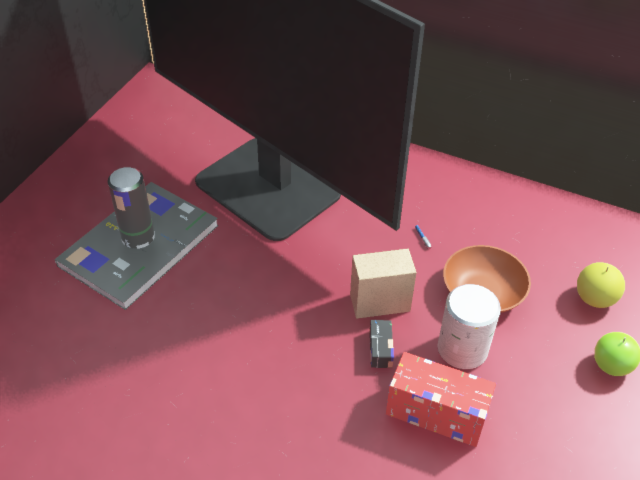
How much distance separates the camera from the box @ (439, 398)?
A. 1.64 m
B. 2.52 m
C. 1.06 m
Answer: C. 1.06 m
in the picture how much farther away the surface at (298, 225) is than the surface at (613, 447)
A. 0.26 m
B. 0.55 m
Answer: A. 0.26 m
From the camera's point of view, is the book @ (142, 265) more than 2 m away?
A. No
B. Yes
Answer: A. No
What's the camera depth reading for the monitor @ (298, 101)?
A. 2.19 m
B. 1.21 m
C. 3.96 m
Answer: B. 1.21 m
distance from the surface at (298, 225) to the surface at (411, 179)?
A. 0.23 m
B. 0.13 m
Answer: A. 0.23 m
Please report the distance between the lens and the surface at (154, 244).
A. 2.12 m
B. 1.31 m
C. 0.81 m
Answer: B. 1.31 m
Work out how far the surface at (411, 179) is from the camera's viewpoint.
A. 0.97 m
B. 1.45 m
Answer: B. 1.45 m
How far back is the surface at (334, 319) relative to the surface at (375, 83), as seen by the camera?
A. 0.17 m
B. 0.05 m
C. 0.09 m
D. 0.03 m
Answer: A. 0.17 m
